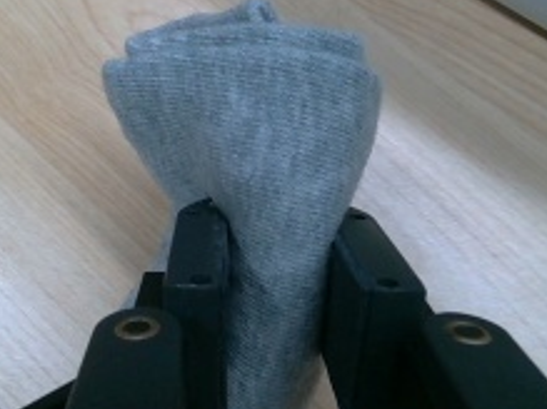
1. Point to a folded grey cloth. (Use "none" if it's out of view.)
261,140
